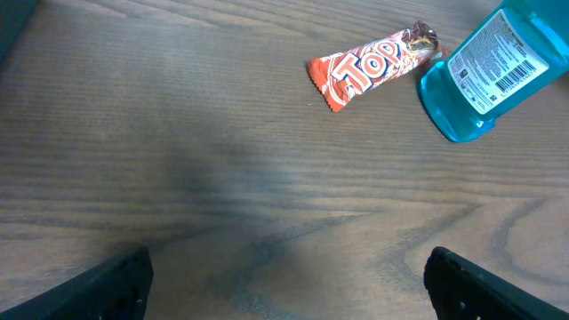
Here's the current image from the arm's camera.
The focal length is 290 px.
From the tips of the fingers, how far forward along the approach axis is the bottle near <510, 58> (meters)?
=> 0.148
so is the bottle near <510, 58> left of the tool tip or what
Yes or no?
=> No
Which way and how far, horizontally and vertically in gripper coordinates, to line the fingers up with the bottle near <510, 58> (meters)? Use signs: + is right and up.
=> (0.163, 0.048)
